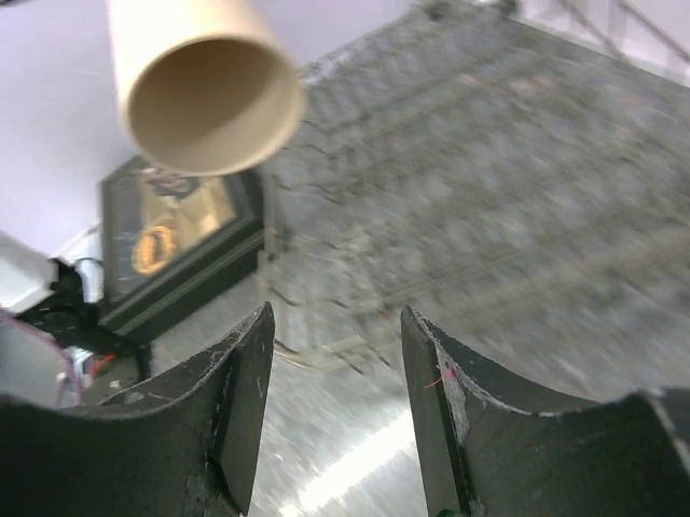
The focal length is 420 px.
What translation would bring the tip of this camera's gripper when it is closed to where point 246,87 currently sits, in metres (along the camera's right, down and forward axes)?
(-0.053, -0.118, 0.089)

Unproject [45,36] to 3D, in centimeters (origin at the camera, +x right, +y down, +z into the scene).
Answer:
(-43.7, -32.9, 61.4)

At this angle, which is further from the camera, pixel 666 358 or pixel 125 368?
pixel 125 368

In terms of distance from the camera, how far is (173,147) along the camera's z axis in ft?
0.722

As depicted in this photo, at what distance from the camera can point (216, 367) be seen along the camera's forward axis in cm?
9.1

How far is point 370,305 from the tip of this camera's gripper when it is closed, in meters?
0.328

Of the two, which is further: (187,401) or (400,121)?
(400,121)

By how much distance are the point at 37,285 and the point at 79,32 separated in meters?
0.400

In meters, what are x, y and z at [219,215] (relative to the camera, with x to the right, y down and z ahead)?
(-0.163, -0.058, 0.557)

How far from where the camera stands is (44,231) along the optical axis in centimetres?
79.4

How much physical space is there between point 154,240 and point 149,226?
0.177ft

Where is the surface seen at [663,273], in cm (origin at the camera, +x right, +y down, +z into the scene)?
(28.1, 1.2, 36.5)

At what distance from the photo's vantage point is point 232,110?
9.52 inches

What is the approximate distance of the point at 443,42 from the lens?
2.169 feet

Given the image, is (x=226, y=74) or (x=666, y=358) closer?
(x=226, y=74)

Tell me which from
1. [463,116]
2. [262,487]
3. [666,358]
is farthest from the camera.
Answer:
[463,116]

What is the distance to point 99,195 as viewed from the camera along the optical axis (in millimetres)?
712

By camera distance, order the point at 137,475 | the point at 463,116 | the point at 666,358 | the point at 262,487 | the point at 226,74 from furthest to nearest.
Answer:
the point at 463,116 → the point at 262,487 → the point at 666,358 → the point at 226,74 → the point at 137,475

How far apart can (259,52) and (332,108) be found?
1.630 ft

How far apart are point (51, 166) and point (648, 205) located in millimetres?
873

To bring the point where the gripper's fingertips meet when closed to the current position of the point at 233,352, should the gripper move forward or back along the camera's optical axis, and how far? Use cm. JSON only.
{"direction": "back", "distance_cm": 4.9}

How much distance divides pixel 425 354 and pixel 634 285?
1.161ft

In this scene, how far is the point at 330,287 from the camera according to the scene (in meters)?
0.510

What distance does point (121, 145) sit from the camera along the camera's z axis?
75.6cm

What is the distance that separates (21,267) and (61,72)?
1.160 feet

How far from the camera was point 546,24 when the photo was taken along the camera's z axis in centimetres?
57.6

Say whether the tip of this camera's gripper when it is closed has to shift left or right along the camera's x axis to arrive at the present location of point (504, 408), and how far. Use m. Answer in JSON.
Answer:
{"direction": "right", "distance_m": 0.026}
